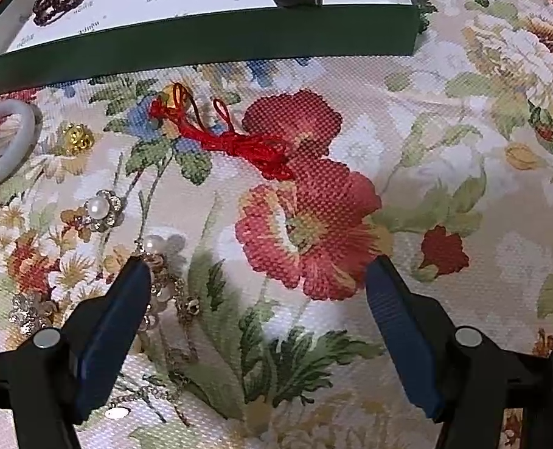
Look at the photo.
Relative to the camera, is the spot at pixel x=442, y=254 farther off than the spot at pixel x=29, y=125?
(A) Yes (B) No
(B)
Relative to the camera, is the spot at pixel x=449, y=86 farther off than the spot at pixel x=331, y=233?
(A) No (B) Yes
(B)
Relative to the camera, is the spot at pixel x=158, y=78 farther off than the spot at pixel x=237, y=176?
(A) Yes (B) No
(A)
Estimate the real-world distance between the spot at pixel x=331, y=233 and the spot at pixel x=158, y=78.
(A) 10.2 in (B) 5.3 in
(B)
